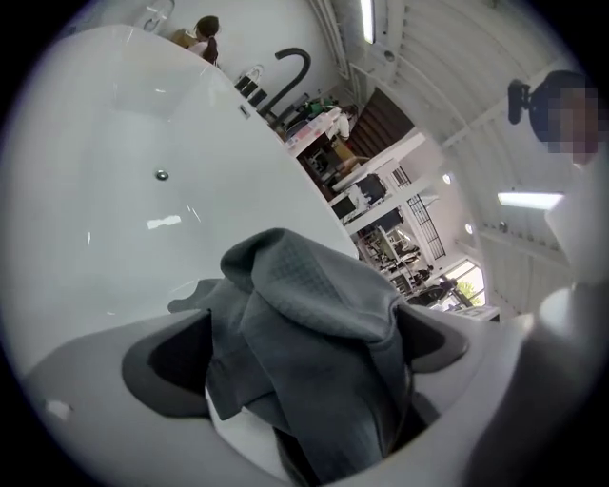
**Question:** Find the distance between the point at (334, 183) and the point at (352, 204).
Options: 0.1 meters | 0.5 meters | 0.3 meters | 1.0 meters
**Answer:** 1.0 meters

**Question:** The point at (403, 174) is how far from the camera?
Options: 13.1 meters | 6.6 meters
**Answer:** 6.6 meters

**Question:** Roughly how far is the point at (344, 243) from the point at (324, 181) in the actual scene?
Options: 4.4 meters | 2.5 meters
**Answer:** 2.5 meters

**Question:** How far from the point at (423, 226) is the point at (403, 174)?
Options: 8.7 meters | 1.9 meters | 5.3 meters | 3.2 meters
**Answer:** 3.2 meters

